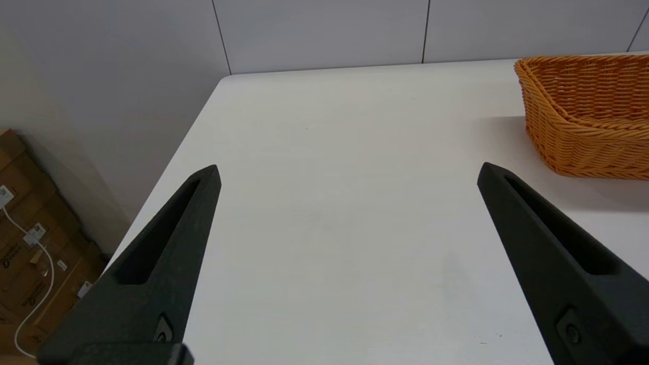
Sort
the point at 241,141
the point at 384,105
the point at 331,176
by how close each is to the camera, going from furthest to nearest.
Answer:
1. the point at 384,105
2. the point at 241,141
3. the point at 331,176

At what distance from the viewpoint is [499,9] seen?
0.65 meters

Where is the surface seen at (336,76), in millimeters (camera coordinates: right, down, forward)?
(24, -212, 695)

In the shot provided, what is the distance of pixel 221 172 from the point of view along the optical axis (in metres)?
0.47

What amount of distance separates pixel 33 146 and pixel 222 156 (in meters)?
0.73

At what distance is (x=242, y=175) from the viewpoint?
1.528 feet

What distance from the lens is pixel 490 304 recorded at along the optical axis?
11.82 inches

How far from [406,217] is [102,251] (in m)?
1.20

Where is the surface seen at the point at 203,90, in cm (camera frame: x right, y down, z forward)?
(-26.7, -20.3, 76.8)

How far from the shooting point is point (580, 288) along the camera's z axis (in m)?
0.07

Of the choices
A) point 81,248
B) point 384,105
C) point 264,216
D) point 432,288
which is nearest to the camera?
point 432,288

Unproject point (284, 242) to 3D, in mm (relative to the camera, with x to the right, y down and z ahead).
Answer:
(-43, 64, 370)

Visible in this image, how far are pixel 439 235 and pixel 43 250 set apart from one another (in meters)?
1.10

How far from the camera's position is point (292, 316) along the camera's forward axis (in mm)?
304

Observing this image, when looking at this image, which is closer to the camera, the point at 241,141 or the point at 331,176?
the point at 331,176

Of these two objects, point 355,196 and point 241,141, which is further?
point 241,141

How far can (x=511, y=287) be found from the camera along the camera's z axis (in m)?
0.31

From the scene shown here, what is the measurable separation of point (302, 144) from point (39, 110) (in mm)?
740

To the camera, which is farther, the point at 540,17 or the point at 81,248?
the point at 81,248

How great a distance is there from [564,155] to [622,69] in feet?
0.72

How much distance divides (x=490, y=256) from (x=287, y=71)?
0.55 metres

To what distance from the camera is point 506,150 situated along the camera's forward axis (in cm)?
47.4

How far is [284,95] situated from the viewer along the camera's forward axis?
64.3 cm
